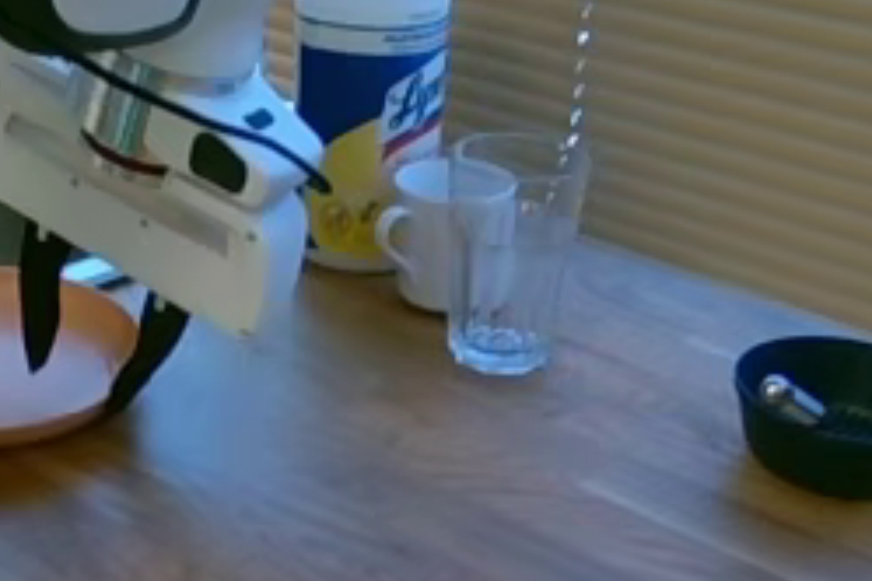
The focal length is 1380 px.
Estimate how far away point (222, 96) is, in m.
0.649
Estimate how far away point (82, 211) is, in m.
0.717
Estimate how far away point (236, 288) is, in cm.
69.0
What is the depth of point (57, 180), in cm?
71.7
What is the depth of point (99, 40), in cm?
56.8
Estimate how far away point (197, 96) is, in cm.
64.2
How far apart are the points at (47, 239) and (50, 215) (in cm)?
2.1
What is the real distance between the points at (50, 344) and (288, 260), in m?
0.183
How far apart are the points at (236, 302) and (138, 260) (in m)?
0.060
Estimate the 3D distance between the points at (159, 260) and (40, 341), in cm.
11.4
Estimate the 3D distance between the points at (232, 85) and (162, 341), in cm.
14.8
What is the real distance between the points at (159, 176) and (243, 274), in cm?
6.3
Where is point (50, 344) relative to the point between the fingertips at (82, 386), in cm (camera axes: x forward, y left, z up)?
0.5, 1.9, 2.5
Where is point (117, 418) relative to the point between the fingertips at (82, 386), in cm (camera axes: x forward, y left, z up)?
-1.9, -2.2, -1.9
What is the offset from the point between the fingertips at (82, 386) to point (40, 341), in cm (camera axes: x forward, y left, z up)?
-1.0, 2.3, 2.5
